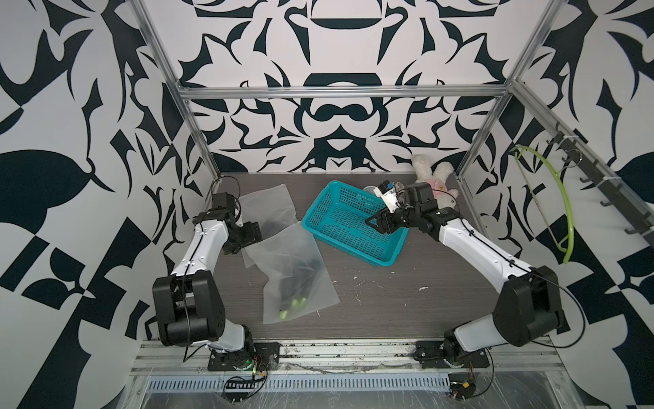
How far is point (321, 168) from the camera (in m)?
1.24
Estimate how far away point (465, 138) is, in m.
1.13
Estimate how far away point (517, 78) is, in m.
0.90
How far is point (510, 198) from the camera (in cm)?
94.6
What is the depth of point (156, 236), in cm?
85.2
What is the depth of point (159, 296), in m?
0.42
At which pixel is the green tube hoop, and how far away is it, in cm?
(523, 148), 85.1 cm
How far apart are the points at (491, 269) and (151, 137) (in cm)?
98.6
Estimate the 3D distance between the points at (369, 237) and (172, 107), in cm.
88.3
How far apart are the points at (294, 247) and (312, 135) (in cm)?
48.3
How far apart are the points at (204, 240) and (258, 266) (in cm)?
33.4
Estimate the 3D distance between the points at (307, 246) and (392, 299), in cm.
34.5
